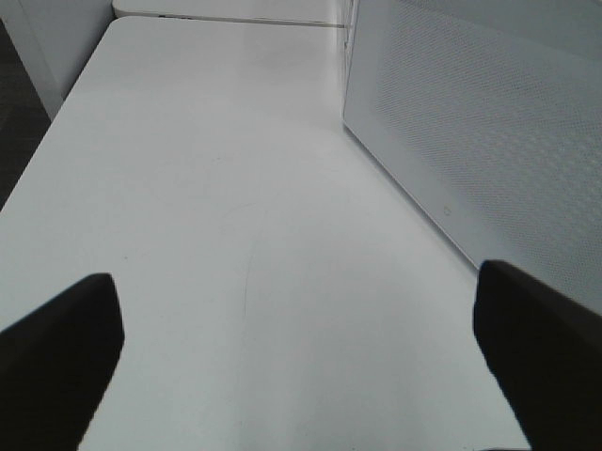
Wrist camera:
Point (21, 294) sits 15.7 inches from the camera.
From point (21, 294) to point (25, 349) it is 14.6 inches.
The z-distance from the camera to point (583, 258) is 12.2 inches.
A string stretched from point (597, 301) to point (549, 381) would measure 10.5 inches.
